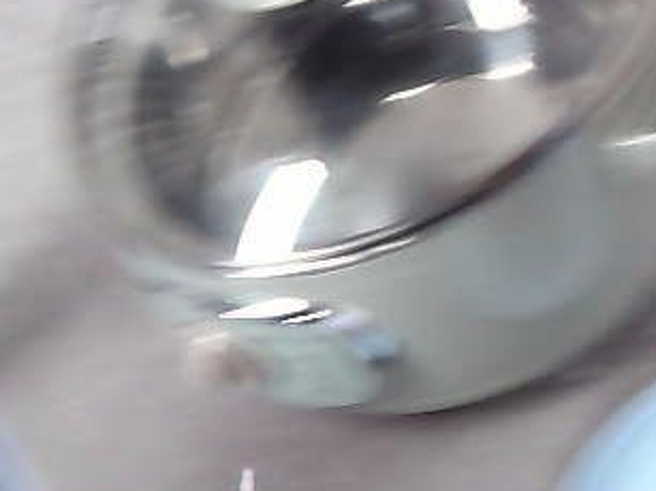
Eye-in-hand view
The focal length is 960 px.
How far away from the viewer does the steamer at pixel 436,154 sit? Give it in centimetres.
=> 46 centimetres
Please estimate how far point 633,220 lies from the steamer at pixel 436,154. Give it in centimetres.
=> 13 centimetres
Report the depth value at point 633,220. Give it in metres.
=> 0.34 metres
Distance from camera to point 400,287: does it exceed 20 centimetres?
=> yep
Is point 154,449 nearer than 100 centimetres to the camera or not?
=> yep
